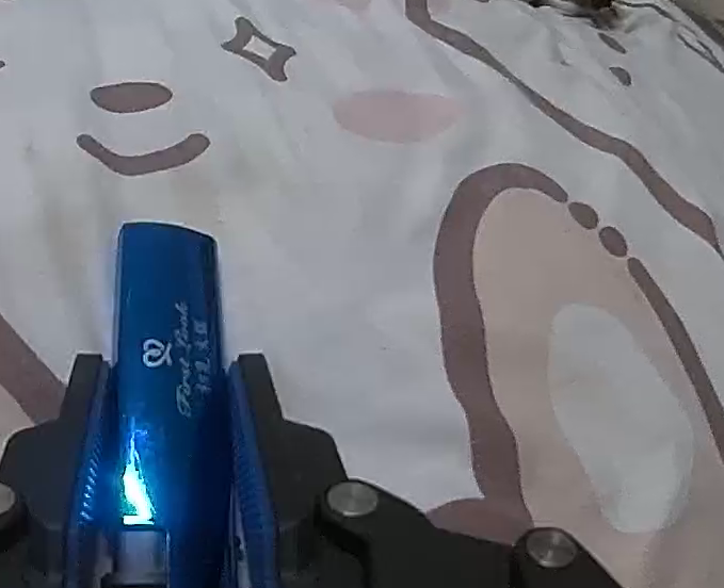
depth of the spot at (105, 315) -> 5.0 inches
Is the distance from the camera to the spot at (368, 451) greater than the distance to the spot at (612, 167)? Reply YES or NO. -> NO
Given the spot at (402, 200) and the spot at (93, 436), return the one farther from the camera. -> the spot at (402, 200)
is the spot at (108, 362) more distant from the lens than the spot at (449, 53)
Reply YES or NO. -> NO
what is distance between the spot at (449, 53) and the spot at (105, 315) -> 7.3 inches
